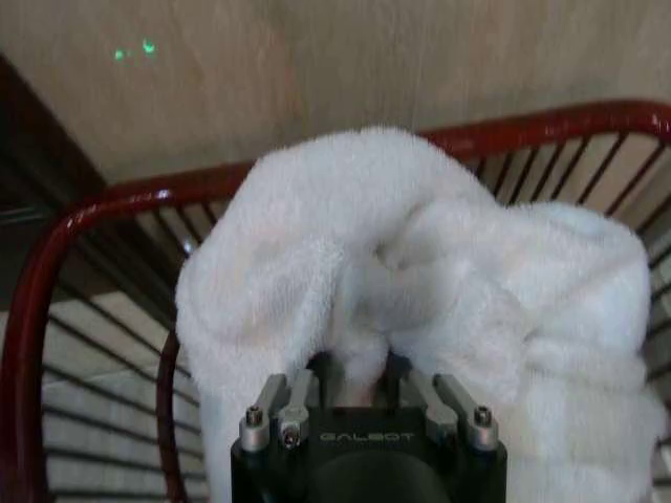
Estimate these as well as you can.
What's the z-distance of the point at (86, 209) from the camera? Reply in plain English.
The photo places the point at (86, 209) at a depth of 226mm.
Please compute the straight-line distance between the point at (141, 197) and the point at (86, 209). Reply in plain English.
The real-world distance between the point at (141, 197) and the point at (86, 209) is approximately 36mm.
How far into the scene is the point at (141, 197), counting from the camera? Reply in plain English.
The point at (141, 197) has a depth from the camera of 228mm.
